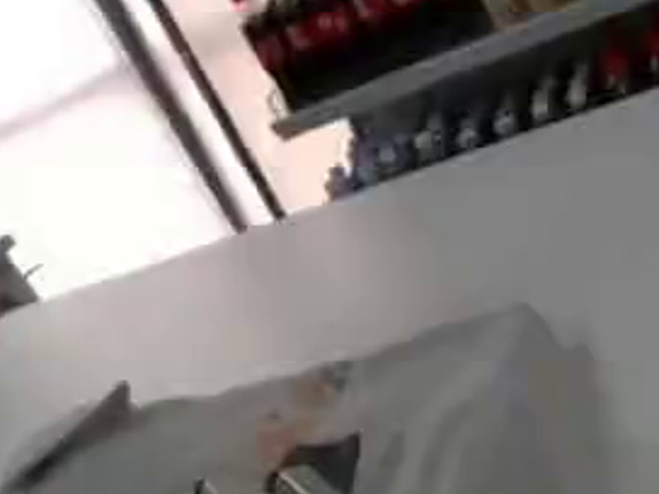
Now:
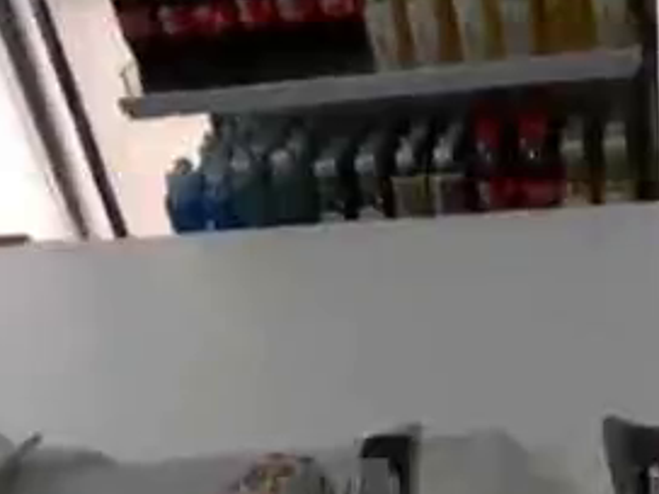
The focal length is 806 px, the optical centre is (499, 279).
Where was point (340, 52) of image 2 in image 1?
[458, 22]
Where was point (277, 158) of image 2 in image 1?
[420, 142]
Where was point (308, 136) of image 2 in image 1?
[446, 114]
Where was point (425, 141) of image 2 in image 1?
[556, 89]
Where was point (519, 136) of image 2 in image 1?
[650, 58]
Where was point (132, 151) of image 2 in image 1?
[291, 170]
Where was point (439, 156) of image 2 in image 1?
[573, 99]
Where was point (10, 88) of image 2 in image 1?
[177, 147]
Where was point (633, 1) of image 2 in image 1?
out of view
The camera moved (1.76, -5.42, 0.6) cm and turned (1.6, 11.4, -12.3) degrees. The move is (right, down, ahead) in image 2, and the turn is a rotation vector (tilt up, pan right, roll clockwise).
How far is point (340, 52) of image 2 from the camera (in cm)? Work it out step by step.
Match in image 1: (458, 22)
Lens distortion: small
Without the rotation = (458, 22) rotated by (-1.6, -11.4, 12.3) degrees = (351, 21)
Parallax in y = 21 - 52 = -31 px
Pixels from centre = 21 - 279 = -258 px
Depth = (focal length × move down - pixels from centre × move ahead) / parallax = (806 × (-5.42) - (-258) × 0.6) / (-31) = (-4368.52 - (-154.8)) / (-31) = -4213.72 / (-31) = 135.9 cm
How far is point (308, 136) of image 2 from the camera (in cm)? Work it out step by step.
Match in image 1: (446, 114)
Lens distortion: small
Without the rotation = (446, 114) rotated by (-1.6, -11.4, 12.3) degrees = (318, 108)
Parallax in y = 108 - 136 = -28 px
Pixels from centre = 108 - 279 = -171 px
Depth = (focal length × move down - pixels from centre × move ahead) / parallax = (806 × (-5.42) - (-171) × 0.6) / (-28) = (-4368.52 - (-102.6)) / (-28) = -4265.92 / (-28) = 152.4 cm
